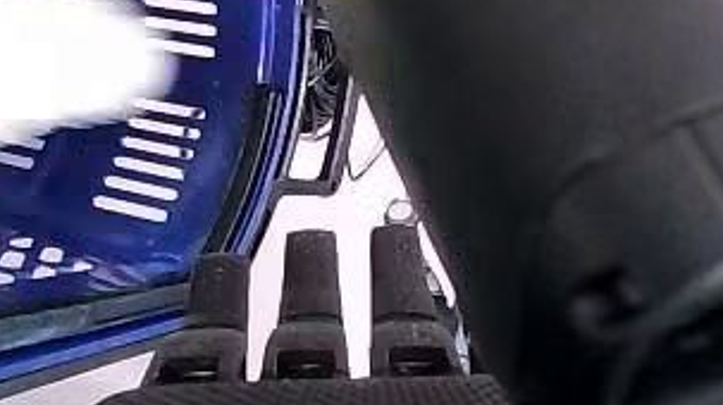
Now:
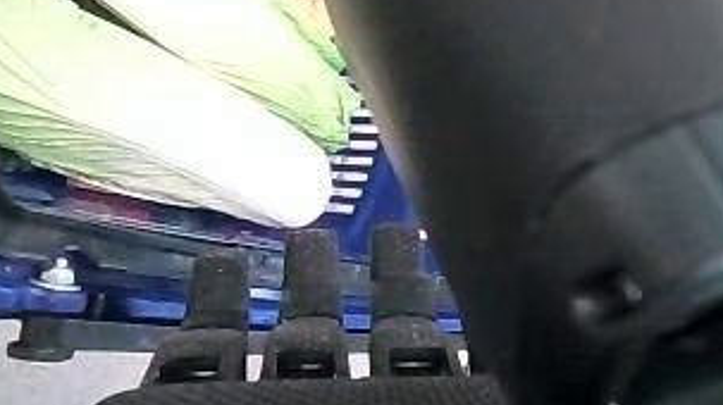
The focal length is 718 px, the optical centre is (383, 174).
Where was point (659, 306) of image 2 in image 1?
on the gripper
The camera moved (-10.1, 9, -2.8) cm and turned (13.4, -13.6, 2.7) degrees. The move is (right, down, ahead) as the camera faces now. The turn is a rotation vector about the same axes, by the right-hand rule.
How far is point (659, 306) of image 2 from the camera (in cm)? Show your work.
Same point in image 1: it moves with the camera, so can't triangulate
Estimated depth ~ 5.3 cm
